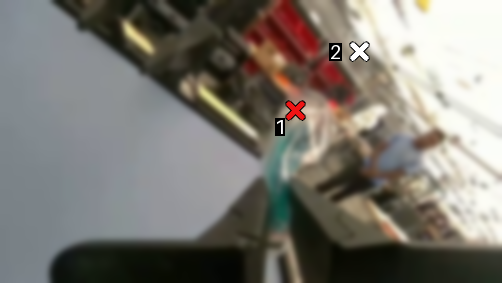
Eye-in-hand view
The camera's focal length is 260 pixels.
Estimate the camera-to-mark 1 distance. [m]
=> 0.12
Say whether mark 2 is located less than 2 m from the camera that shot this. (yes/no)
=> No.
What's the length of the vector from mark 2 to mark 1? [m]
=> 5.37
